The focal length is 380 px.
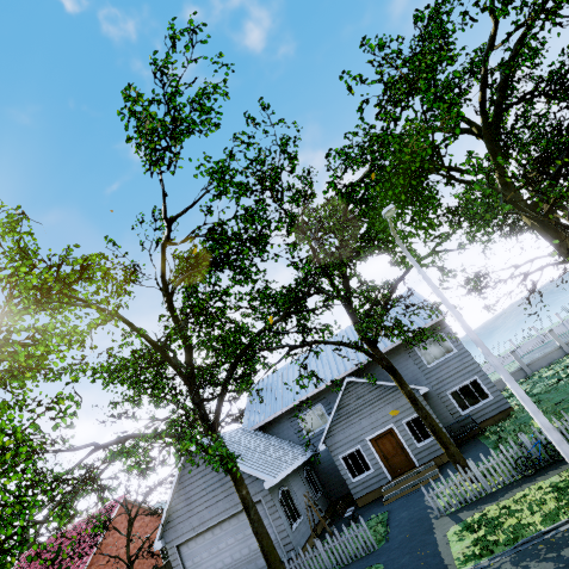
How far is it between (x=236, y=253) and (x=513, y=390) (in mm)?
10431

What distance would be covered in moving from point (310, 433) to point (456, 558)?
1503 cm

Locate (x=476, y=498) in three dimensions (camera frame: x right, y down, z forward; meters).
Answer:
(6.63, 7.41, 15.08)

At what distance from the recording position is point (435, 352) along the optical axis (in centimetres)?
2545

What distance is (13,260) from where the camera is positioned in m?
10.8

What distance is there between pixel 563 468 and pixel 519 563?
15.8 ft

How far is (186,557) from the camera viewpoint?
19.1 m

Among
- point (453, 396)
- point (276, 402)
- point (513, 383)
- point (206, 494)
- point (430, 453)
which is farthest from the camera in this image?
point (276, 402)

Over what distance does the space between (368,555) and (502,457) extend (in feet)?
19.7

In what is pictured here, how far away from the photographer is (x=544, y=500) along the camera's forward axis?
478 inches

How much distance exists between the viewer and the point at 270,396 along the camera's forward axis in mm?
29231

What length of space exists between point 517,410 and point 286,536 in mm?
14470

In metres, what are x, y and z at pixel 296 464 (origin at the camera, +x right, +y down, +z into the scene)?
(0.48, 9.73, 22.19)

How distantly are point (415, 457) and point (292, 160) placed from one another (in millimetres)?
16973

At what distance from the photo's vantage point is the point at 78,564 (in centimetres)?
2465

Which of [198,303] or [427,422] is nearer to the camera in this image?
[198,303]

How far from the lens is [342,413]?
76.3ft

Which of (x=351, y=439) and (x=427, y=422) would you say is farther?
(x=351, y=439)

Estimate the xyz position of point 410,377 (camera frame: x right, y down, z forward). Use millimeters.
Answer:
(7693, 5631, 25485)

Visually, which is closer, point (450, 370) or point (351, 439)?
point (351, 439)

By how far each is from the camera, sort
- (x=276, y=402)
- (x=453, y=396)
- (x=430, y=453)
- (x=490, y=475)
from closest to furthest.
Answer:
1. (x=490, y=475)
2. (x=430, y=453)
3. (x=453, y=396)
4. (x=276, y=402)

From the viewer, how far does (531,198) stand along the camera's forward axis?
992cm

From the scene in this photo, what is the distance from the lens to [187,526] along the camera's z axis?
19311 mm
